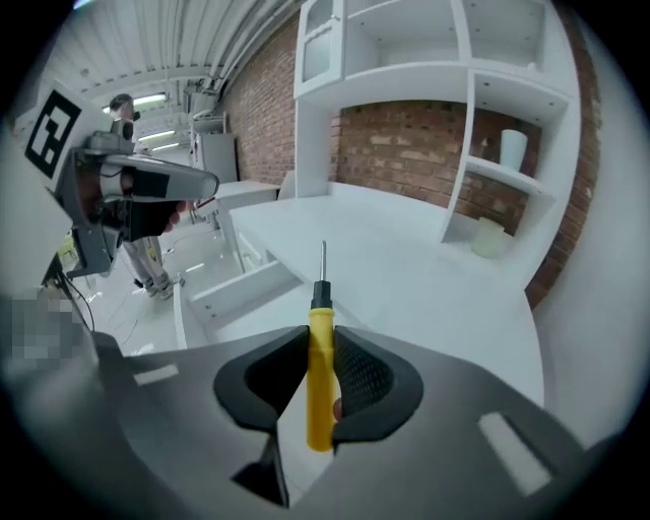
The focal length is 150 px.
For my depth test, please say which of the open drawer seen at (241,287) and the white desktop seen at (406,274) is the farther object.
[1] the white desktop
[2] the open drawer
[2] the open drawer
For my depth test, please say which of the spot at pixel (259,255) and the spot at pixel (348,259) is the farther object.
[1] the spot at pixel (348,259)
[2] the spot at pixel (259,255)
[2] the spot at pixel (259,255)
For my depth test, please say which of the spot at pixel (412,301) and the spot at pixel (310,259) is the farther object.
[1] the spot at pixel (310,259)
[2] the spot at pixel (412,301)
[1] the spot at pixel (310,259)
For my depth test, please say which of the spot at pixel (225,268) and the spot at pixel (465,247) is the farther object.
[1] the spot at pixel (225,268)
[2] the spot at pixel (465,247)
[1] the spot at pixel (225,268)
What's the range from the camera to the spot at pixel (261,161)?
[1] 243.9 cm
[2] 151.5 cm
[2] 151.5 cm
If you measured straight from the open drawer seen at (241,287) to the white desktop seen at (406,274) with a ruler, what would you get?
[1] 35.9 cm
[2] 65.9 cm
[1] 35.9 cm
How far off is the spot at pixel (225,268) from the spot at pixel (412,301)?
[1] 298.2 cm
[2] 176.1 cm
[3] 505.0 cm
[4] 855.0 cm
[2] 176.1 cm
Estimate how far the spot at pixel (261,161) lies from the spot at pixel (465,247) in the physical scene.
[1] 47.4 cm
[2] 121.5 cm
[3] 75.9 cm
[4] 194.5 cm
[4] 194.5 cm
